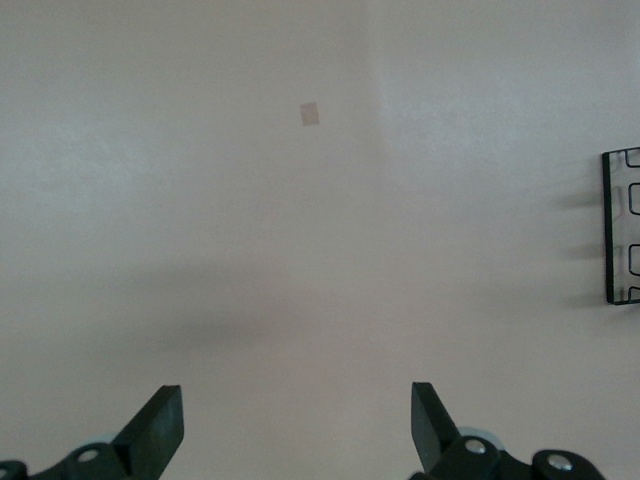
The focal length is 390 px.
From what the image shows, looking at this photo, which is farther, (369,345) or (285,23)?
(369,345)

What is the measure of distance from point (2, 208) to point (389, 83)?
58.7 centimetres

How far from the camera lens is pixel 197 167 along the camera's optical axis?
1.818 feet

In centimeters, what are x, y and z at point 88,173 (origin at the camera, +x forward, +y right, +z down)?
(55.5, -33.9, -10.2)

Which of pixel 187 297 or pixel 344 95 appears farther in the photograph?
pixel 187 297

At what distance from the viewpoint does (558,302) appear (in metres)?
0.578

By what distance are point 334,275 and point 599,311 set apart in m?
0.404

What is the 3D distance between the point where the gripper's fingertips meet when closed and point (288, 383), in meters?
0.460

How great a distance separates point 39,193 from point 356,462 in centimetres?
63.1

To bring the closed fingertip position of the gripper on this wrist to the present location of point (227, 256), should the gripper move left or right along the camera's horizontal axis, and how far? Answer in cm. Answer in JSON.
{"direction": "left", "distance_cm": 13.0}

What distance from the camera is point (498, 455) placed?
100 mm

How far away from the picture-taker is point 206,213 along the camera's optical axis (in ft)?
1.846

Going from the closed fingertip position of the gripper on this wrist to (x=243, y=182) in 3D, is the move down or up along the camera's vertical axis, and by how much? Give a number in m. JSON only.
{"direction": "up", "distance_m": 0.151}

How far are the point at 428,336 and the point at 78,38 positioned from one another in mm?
656

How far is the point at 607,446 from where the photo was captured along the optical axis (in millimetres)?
608

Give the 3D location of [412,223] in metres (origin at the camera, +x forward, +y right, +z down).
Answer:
(0.564, 0.130, -0.030)

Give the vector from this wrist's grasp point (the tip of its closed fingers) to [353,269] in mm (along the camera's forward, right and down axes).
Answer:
(409, 55, -25)

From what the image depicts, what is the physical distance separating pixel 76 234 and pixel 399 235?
475 millimetres

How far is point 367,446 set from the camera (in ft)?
2.000

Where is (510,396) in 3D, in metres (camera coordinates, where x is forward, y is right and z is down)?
(0.598, 0.291, 0.237)

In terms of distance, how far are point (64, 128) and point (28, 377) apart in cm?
38.5

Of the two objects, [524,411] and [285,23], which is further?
[524,411]

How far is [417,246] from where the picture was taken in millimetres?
568

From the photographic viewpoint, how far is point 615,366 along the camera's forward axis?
591 millimetres

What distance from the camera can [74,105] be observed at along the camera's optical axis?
1.781ft
